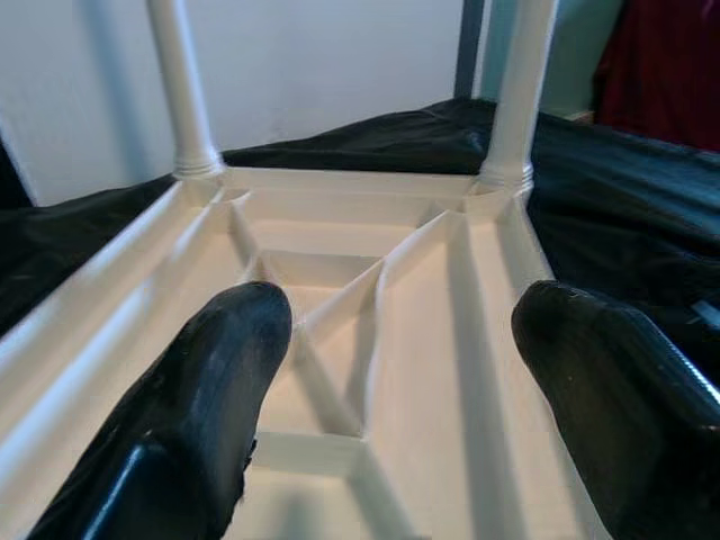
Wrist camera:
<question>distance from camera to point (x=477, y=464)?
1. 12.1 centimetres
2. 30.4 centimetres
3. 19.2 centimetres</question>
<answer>3.</answer>
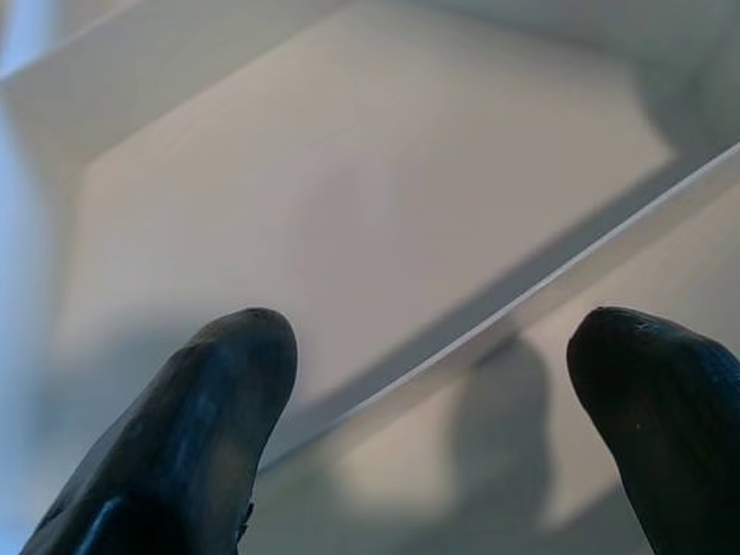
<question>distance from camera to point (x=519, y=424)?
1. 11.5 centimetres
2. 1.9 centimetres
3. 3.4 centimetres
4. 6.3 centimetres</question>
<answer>1.</answer>
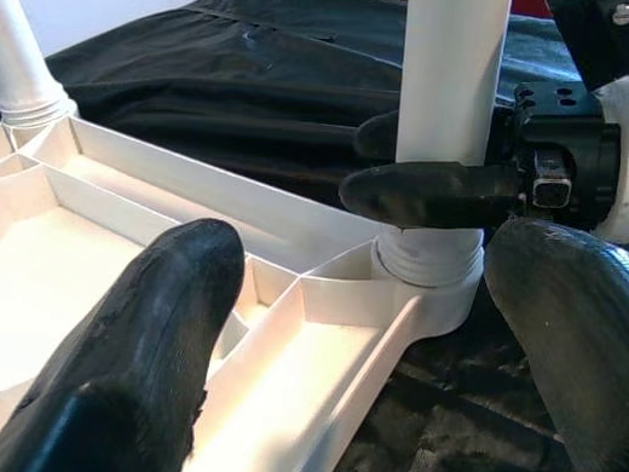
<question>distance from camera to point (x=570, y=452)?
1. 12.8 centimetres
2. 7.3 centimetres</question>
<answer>2.</answer>
